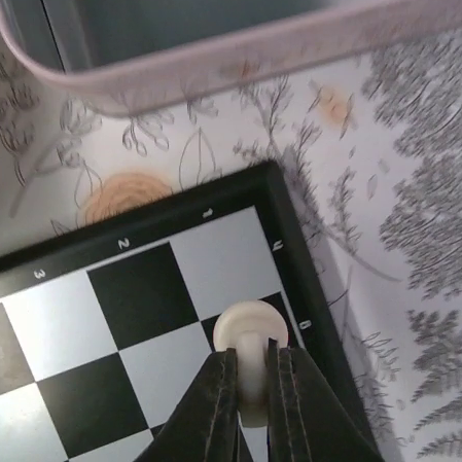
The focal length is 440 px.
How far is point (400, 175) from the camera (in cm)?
18.1
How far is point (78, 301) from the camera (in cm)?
15.8
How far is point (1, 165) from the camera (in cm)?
16.8
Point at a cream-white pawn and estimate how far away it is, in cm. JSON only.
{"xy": [250, 323], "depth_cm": 10.6}
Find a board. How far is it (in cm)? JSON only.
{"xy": [26, 363], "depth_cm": 15.8}
